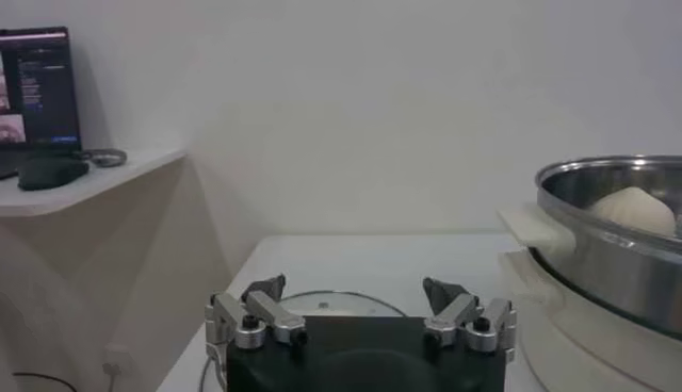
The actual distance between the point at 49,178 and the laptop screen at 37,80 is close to 362 mm.
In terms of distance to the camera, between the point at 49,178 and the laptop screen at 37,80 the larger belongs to the laptop screen at 37,80.
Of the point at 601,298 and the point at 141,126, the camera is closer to the point at 601,298.
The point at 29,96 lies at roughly 740 mm from the camera.
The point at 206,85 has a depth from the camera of 733 mm.
